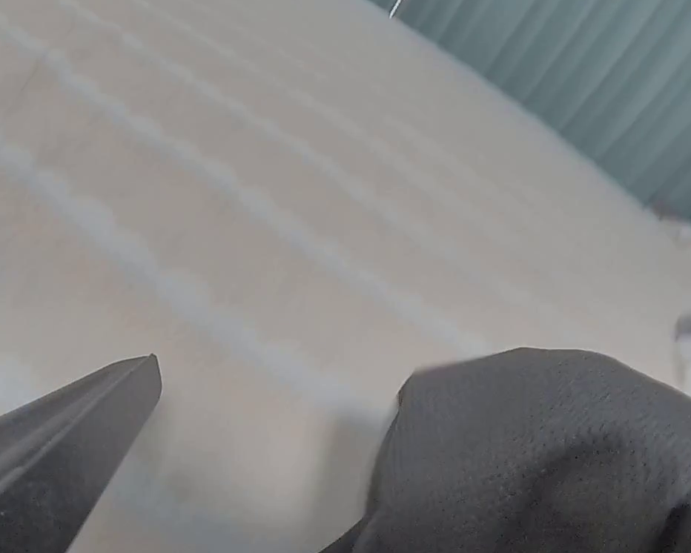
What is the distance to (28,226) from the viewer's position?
0.463 ft

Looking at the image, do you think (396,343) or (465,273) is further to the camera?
(465,273)

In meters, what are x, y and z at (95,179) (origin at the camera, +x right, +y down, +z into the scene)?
(-0.130, -0.044, 0.173)

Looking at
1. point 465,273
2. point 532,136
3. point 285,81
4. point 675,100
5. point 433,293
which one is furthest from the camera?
point 675,100

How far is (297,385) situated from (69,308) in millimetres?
102

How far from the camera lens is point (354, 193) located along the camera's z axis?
28.3 cm

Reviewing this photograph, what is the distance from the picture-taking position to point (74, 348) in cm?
13.2

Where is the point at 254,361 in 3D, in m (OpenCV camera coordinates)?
(-0.040, 0.039, 0.172)

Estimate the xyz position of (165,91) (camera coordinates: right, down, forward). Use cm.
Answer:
(-13.2, -12.8, 23.9)

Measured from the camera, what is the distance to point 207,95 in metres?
0.263

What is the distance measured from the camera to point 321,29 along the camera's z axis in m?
0.514

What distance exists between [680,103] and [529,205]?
1302 millimetres

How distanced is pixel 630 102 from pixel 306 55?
1.378 m

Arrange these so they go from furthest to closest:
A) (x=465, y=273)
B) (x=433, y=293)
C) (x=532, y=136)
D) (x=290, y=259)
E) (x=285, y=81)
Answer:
1. (x=532, y=136)
2. (x=285, y=81)
3. (x=465, y=273)
4. (x=433, y=293)
5. (x=290, y=259)

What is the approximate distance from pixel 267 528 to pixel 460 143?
469 millimetres

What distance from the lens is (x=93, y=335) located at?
5.45 inches

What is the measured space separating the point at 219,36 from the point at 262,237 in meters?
0.262

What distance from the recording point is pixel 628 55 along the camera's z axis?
1.026m

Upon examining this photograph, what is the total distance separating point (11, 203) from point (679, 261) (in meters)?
1.255

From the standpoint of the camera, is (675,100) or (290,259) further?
(675,100)

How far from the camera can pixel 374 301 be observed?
0.754 feet

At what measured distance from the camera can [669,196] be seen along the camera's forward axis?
4.320ft

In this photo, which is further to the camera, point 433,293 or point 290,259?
point 433,293
